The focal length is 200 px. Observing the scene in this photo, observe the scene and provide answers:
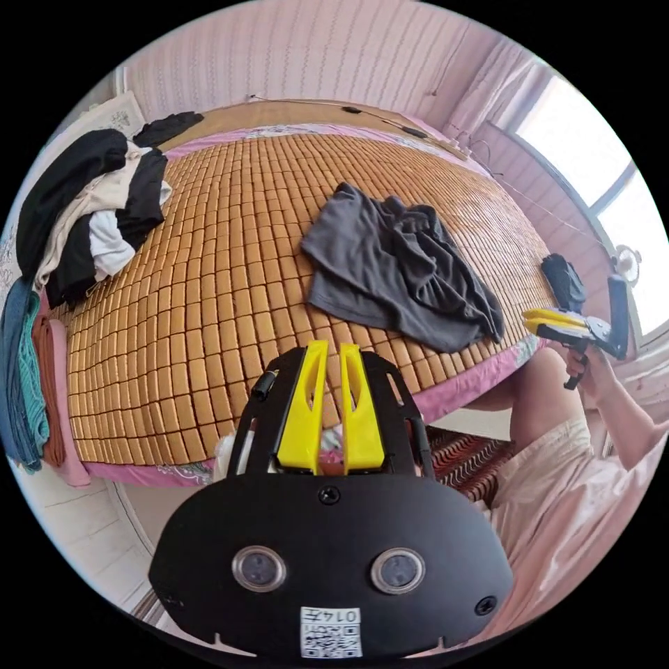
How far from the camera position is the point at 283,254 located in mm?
287

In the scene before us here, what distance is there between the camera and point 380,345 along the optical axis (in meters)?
0.277

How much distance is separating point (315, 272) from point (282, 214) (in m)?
0.156

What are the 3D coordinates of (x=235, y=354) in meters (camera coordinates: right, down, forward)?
(-0.131, 0.017, 0.232)

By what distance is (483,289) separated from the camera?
0.353 metres

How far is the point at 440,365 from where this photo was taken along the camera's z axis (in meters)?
0.286

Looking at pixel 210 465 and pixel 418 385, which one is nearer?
pixel 210 465

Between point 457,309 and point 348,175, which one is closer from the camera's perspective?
point 457,309

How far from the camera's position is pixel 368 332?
279 mm

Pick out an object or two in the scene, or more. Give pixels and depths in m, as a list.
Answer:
- gray short-sleeve shirt (401,268): 0.321 m
- bamboo mat (230,278): 0.259 m

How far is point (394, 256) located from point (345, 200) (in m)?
0.169

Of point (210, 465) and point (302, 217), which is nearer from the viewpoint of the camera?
point (210, 465)

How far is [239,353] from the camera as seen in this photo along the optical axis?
0.235 metres

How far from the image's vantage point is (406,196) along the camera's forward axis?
0.415m

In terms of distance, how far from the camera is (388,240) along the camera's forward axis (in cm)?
33.7

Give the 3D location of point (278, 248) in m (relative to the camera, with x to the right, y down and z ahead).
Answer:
(-0.095, -0.150, 0.289)

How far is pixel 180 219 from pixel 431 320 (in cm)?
51.7

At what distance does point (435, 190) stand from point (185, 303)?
71.9cm
